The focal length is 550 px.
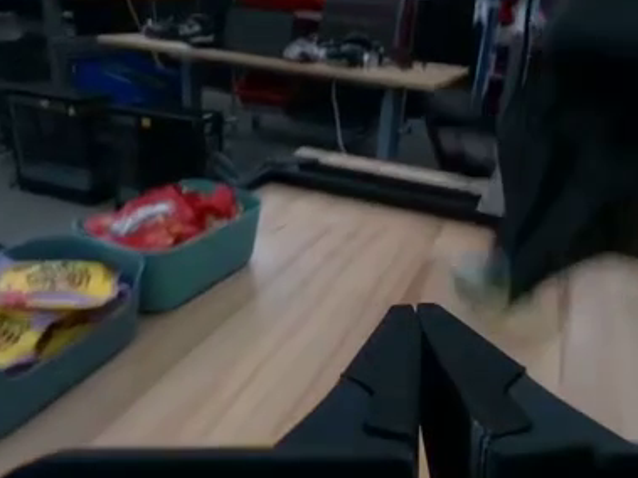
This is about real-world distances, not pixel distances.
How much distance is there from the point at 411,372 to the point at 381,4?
317.2 cm

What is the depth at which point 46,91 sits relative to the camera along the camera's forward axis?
280.9 centimetres

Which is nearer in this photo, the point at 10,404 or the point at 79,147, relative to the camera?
the point at 10,404

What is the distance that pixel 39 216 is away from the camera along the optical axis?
2643 millimetres

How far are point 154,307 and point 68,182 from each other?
2.675 metres

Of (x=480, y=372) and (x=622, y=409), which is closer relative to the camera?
(x=480, y=372)

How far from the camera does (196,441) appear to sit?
32.7cm

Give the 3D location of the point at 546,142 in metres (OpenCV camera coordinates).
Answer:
(0.104, -0.044, 0.242)

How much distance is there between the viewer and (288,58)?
2539 millimetres

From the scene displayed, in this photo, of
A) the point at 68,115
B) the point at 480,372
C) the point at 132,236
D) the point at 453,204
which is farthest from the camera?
the point at 68,115

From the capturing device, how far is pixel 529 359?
414mm

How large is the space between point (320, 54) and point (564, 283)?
2202mm

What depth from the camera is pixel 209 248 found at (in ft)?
1.522

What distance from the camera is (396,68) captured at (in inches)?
103.00

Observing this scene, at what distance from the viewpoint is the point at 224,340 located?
420mm

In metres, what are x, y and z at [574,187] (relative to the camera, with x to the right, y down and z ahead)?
(0.112, -0.022, 0.231)

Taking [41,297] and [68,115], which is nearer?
[41,297]

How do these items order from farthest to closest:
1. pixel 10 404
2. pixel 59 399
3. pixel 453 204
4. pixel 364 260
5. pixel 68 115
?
pixel 68 115, pixel 453 204, pixel 364 260, pixel 59 399, pixel 10 404

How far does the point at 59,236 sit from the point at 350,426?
41.7 cm

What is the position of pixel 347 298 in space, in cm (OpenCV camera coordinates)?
(2.6, 5.3, 48.4)

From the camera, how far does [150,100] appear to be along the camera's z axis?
3.220 m

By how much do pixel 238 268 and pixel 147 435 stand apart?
209mm

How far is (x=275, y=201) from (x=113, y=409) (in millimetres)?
385
